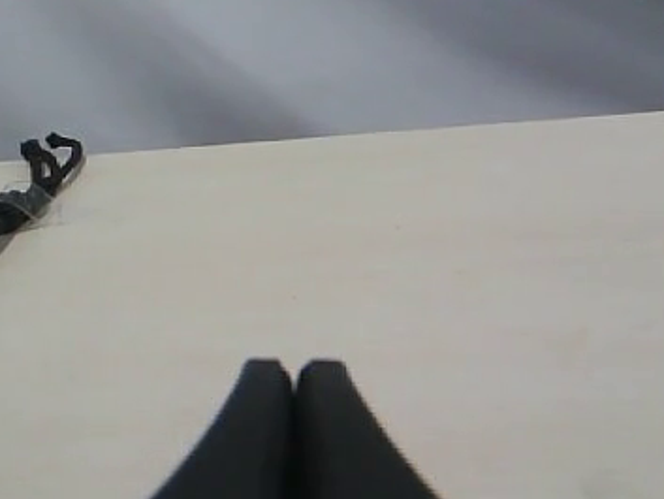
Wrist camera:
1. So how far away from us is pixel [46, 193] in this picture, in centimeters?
approx. 66.6 centimeters
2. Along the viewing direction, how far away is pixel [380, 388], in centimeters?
approx. 44.8 centimeters
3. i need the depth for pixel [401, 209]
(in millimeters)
approx. 600 millimeters
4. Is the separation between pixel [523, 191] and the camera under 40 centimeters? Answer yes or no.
no
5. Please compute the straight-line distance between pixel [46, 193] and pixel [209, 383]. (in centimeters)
approx. 27.2 centimeters
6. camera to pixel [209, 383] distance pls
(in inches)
approx. 18.3 inches
